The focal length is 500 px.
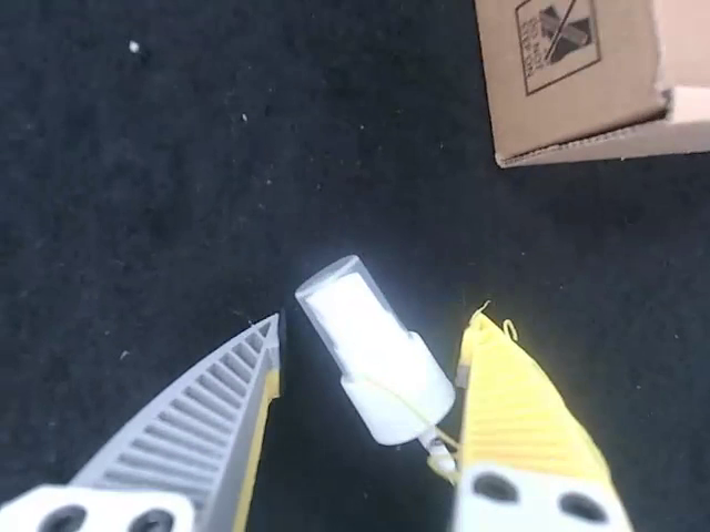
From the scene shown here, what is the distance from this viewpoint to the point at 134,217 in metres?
0.115

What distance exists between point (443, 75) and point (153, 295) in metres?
0.099

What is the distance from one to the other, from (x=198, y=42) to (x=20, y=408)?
0.091 meters

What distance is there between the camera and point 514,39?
12.6 cm

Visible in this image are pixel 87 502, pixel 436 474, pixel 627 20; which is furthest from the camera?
pixel 436 474

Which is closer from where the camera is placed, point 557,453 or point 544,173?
point 557,453

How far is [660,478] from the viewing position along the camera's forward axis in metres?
0.172

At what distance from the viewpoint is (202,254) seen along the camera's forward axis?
12.0cm

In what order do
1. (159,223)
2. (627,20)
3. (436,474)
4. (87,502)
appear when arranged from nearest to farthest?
(87,502) → (627,20) → (159,223) → (436,474)

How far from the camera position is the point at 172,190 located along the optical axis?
11.8 cm

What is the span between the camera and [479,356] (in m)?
0.111

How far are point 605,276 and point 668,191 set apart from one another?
0.134 feet

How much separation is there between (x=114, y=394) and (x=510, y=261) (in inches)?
4.34

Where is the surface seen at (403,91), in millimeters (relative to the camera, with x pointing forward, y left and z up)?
(141, -17, 47)

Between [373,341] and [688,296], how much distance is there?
0.129 m

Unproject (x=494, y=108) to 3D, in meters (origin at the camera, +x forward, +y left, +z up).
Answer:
(0.138, -0.042, 0.041)

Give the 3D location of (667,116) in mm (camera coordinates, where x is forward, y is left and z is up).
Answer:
(95, -62, 27)

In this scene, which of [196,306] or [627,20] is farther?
[196,306]

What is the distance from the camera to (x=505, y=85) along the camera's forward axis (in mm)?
132

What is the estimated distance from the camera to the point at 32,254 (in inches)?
4.26

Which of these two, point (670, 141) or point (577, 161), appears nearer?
point (670, 141)

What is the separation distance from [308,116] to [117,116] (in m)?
0.046

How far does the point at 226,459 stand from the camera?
3.27 inches
